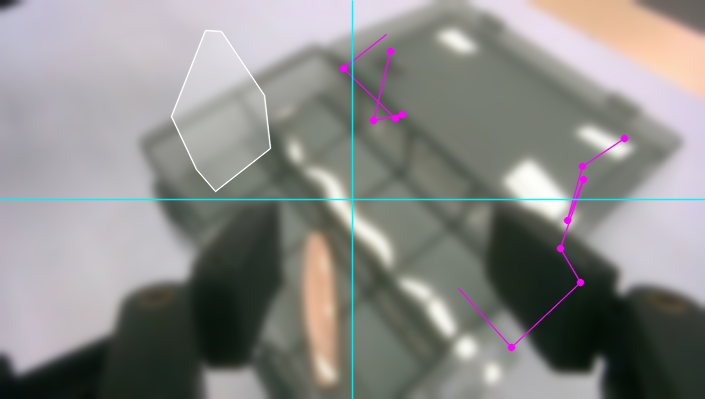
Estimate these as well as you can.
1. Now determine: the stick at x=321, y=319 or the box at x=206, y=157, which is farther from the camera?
the box
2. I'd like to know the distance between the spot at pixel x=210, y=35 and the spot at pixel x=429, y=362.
30.9 cm
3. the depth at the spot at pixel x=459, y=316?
19.2 cm
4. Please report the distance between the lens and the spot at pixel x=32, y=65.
31.0 cm
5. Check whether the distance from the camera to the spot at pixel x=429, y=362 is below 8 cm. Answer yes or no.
no
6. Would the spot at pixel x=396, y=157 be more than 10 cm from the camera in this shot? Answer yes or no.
yes
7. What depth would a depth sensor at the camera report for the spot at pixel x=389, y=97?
26.9 cm
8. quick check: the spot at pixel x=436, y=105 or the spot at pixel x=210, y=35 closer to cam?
the spot at pixel x=436, y=105
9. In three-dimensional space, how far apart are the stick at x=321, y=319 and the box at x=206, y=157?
14.2 cm
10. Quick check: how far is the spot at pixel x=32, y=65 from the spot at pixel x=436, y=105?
34.4 cm
